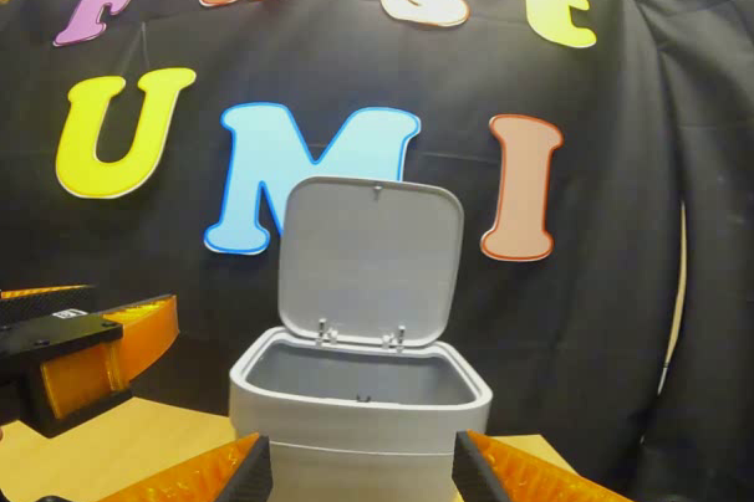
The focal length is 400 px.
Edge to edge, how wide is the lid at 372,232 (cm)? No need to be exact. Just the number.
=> 20
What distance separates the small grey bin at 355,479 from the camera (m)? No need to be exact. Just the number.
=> 0.27
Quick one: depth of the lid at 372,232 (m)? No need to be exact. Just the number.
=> 0.42
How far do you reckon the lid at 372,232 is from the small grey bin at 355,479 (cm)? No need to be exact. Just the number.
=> 28
